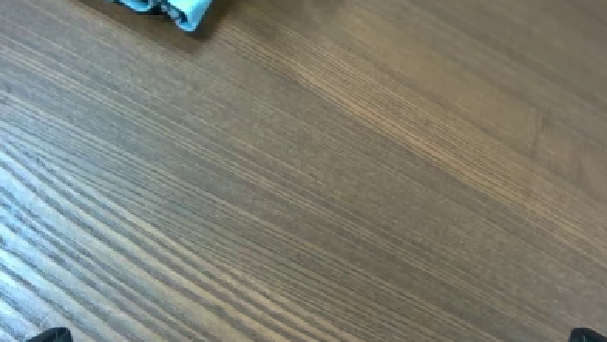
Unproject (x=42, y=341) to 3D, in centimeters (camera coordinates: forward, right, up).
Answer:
(8.7, -4.4, -2.9)

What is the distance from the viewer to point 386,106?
0.995ft

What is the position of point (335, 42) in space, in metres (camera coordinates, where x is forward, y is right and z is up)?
(0.321, 0.021, 0.082)

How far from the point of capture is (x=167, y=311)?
19.8 cm

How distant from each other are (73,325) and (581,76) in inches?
15.74

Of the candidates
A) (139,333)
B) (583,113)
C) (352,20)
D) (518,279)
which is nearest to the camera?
(139,333)

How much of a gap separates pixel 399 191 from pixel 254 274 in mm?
96

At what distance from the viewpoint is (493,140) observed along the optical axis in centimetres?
31.9

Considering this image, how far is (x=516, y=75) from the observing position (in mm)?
369

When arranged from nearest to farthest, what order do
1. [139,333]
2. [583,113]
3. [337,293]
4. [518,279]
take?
[139,333] → [337,293] → [518,279] → [583,113]

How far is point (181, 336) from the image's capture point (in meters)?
0.20

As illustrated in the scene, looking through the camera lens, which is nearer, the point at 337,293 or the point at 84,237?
the point at 84,237

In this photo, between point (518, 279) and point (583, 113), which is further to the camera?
point (583, 113)

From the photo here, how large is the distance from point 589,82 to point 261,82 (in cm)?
28.3

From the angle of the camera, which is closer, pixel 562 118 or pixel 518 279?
pixel 518 279

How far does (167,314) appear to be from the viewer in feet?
0.65

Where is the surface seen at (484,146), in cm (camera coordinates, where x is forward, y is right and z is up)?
(31.2, 11.4, 1.6)

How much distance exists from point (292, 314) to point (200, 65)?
0.14 m

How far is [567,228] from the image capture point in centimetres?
29.6

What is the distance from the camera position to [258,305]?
211 millimetres

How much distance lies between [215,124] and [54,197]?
8.1cm

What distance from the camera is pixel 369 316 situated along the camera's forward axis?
8.82 inches

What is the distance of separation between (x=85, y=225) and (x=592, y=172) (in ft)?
1.03
